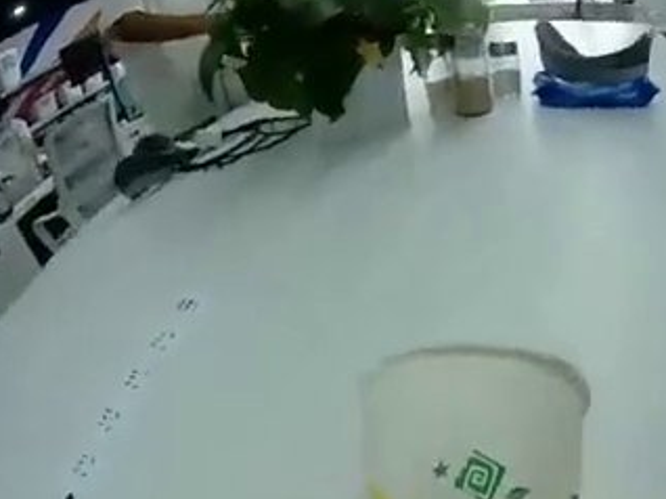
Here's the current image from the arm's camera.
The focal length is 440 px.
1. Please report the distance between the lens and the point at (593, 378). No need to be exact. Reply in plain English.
20 centimeters.
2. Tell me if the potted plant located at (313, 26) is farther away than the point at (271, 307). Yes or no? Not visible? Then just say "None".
yes
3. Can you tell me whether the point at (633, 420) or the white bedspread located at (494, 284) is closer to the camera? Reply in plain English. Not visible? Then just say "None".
None
